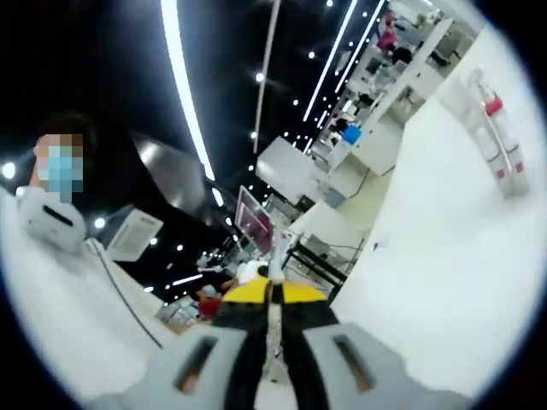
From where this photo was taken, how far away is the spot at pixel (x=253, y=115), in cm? roughly 350.4 cm
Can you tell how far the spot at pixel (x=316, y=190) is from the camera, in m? roughly 4.554 m
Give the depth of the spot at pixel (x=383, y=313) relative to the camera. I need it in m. roughly 0.232 m
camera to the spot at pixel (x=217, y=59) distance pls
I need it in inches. roughly 70.2 in
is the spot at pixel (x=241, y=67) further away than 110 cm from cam yep
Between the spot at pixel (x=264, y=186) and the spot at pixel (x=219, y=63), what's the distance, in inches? roughly 156.7 in
